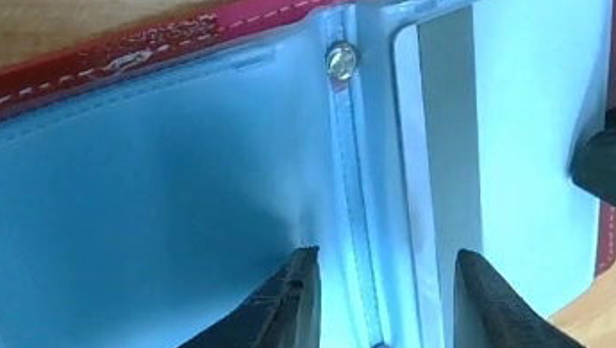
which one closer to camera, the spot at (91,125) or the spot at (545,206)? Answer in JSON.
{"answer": "spot at (91,125)"}
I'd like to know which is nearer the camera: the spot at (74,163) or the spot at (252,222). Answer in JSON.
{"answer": "spot at (74,163)"}
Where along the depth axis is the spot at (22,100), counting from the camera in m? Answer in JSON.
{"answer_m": 0.12}
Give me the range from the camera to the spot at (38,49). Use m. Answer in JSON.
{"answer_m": 0.12}
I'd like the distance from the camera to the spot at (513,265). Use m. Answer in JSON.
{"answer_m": 0.17}
